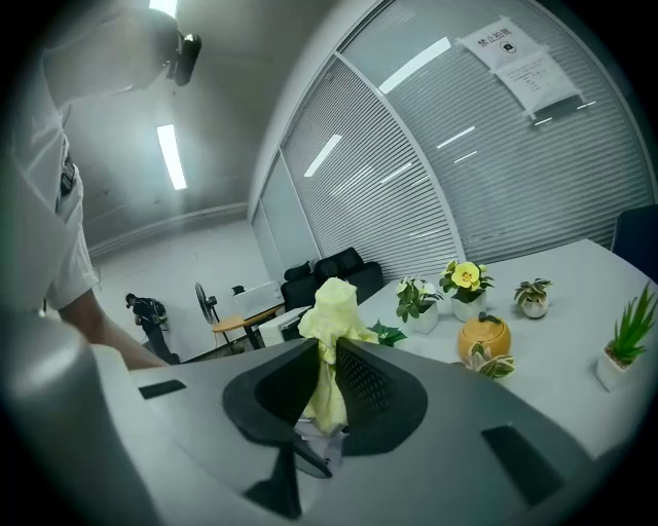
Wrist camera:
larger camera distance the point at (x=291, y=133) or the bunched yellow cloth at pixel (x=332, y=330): The point at (x=291, y=133).
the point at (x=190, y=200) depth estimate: 2.40 m.
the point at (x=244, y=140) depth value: 1.85 m.
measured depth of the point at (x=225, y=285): 2.95 m.
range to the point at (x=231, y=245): 3.18 m.
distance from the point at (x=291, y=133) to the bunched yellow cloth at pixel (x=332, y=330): 1.90 m.
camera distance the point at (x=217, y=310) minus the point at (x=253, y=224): -0.56 m.
